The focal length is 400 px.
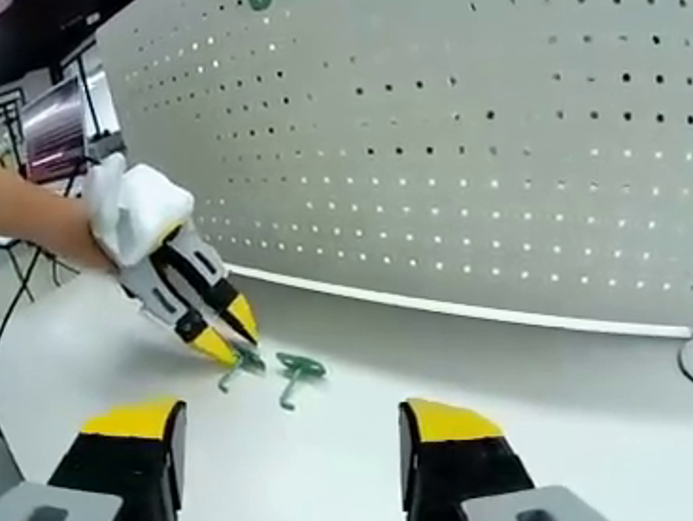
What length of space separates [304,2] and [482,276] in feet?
0.895

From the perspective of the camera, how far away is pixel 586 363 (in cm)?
27.1

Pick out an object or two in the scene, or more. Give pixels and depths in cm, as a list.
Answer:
- mounting plate (471, 95): 25.9 cm

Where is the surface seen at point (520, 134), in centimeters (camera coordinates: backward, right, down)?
(-25.7, 12.7, -8.5)

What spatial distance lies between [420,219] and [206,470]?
25.9cm

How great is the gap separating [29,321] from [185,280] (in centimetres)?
35.4

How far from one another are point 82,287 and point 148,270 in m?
0.351

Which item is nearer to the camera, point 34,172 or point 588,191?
point 588,191

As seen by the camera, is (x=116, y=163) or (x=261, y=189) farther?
(x=261, y=189)

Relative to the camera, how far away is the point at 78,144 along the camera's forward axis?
667mm

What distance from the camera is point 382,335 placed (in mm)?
357

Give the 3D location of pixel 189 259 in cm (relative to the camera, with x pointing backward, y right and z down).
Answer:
(-33.0, -13.6, 0.1)

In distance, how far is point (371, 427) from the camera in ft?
0.882

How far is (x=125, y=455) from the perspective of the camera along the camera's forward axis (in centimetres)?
7.3

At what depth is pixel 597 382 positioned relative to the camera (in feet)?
0.825

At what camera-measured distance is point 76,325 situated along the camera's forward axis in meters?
0.438

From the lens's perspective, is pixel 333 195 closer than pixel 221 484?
No

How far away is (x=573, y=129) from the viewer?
0.771 feet
